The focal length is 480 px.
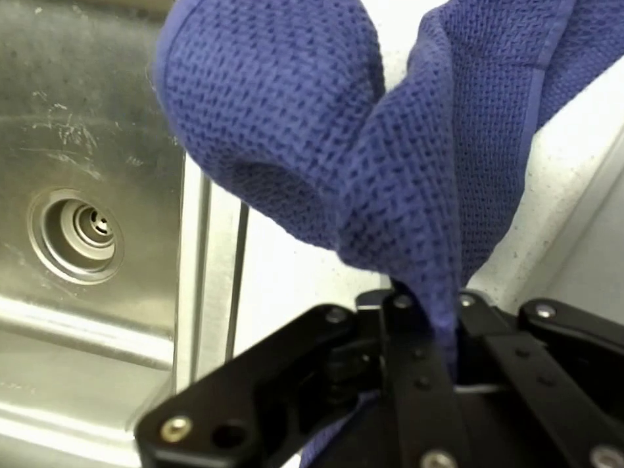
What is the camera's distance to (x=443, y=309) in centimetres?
12.0

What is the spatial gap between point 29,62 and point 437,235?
0.492 m

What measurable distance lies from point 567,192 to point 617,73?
0.073 metres

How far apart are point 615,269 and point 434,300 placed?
0.824ft

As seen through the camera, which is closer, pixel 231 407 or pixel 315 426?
pixel 231 407

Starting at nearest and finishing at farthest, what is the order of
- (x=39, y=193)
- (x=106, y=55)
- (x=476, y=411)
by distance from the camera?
(x=476, y=411) → (x=106, y=55) → (x=39, y=193)

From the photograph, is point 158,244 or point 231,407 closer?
point 231,407

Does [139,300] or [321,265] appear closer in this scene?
[321,265]

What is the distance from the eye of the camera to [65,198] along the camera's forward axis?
21.06 inches

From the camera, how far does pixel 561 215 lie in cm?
30.3

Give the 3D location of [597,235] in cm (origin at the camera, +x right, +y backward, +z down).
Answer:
(18.1, -30.2, 0.1)

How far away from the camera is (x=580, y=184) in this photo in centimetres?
29.2

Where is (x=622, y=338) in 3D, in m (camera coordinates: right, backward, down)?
(0.070, -0.107, 0.023)

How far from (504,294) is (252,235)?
0.601ft

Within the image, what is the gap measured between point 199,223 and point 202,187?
0.028 m

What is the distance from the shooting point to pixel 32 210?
1.787 ft

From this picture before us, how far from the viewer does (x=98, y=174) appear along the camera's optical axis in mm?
509

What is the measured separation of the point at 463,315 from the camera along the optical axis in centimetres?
12.0

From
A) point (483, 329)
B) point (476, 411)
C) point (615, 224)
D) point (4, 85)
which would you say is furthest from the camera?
point (4, 85)

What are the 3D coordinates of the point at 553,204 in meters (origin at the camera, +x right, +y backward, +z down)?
(0.154, -0.303, -0.019)

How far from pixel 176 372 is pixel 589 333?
1.235 feet

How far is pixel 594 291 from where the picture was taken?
318mm

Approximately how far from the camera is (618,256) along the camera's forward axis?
0.305 metres
